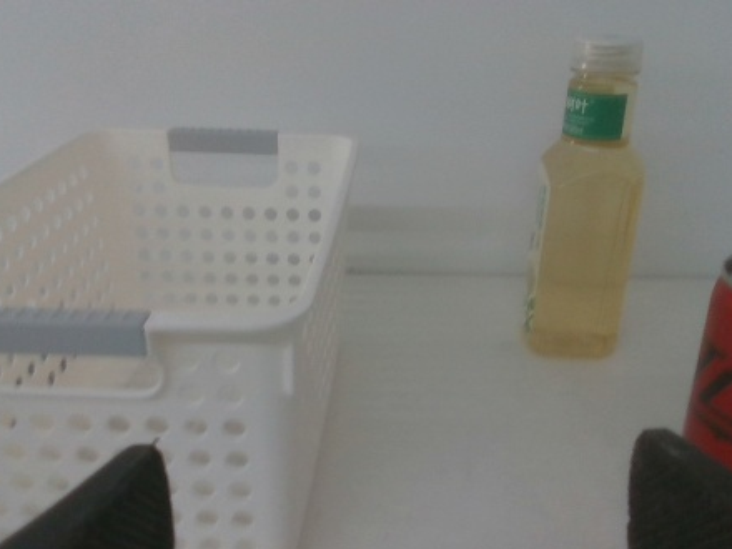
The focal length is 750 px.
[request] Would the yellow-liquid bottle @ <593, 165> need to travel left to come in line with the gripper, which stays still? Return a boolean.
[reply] True
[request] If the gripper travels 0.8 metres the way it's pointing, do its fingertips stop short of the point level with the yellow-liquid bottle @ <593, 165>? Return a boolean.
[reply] False
